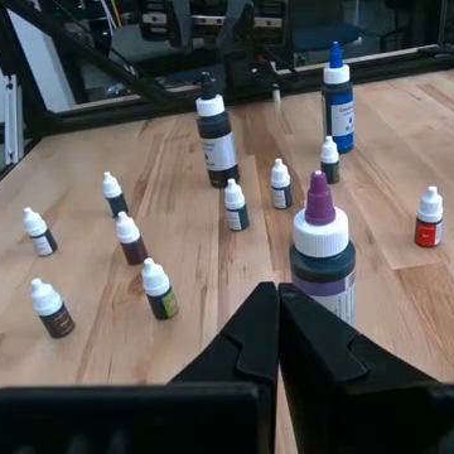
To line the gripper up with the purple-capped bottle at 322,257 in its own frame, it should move 1.1 in right and 1.1 in down.
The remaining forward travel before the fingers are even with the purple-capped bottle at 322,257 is 3.4 in.
